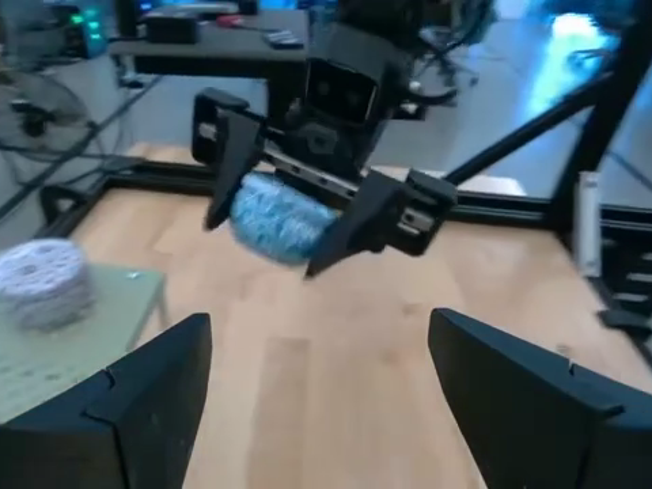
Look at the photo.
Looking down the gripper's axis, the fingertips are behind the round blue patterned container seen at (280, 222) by 135mm.
